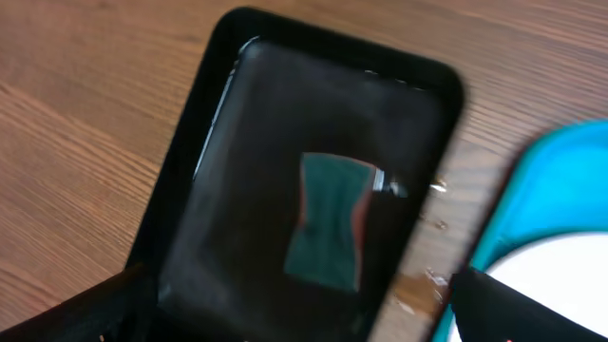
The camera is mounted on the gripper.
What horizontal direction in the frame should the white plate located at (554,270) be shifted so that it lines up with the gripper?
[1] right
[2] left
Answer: [2] left
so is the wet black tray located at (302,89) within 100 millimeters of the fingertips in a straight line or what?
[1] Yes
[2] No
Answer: [2] No
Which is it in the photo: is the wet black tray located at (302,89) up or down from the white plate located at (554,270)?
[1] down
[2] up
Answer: [2] up
